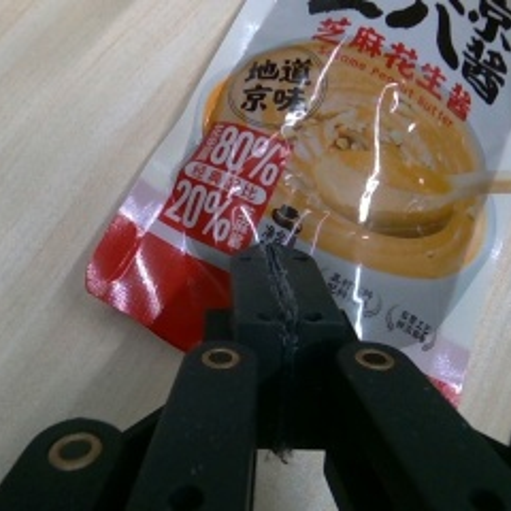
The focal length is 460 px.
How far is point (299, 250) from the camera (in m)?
0.100
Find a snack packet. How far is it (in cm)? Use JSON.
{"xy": [345, 150], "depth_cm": 11.2}
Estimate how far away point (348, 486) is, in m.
0.071
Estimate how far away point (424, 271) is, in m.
0.115
